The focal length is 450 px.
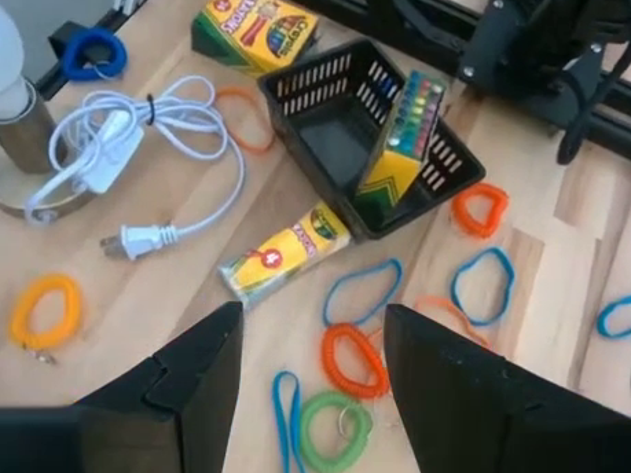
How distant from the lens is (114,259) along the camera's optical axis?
318mm

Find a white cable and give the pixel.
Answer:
(106, 158)

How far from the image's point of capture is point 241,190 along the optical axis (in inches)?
14.13

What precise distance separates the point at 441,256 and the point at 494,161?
11.4cm

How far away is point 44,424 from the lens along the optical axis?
3.2cm

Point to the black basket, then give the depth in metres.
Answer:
[318,96], 0.394 metres

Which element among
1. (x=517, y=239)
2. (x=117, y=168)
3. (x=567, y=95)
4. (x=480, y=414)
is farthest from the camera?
(x=567, y=95)

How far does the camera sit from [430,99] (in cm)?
30.2

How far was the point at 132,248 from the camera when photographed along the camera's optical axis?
30.5cm

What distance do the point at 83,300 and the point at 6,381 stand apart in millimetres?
69

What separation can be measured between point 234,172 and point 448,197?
6.63 inches

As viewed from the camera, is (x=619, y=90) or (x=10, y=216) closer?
(x=10, y=216)

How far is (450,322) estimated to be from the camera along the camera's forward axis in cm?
34.6

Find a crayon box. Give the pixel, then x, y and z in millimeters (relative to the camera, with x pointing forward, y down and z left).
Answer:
(283, 250), at (320, 10, 23)

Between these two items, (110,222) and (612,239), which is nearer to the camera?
(110,222)

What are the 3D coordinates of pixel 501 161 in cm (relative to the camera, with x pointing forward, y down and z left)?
(41.8, -6.8, -16.7)

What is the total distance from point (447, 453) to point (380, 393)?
24.6 centimetres

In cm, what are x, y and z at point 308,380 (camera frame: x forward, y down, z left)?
(30.9, 10.0, 0.5)

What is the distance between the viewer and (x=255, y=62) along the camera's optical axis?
0.39 metres

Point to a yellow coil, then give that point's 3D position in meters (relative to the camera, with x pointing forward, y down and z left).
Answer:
[46,310], at (0.294, 0.051, 0.188)

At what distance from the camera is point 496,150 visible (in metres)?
0.42
